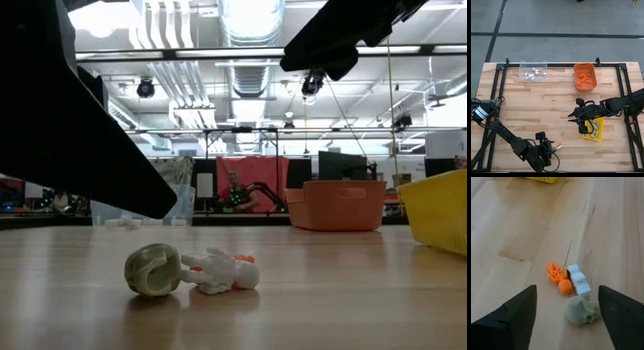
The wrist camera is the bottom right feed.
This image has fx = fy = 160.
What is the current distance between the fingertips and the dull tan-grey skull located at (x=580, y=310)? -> roughly 0.026 metres
